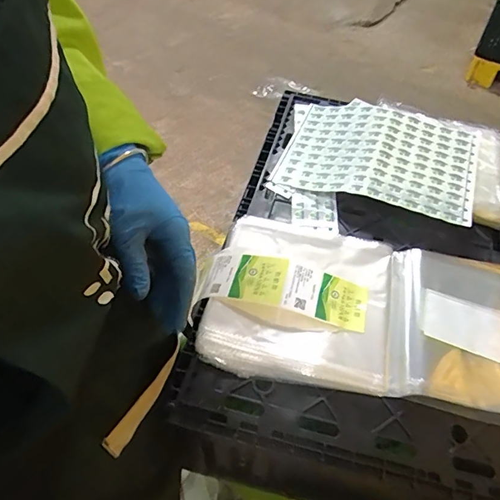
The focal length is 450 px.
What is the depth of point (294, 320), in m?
0.511
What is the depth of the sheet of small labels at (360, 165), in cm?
68.7
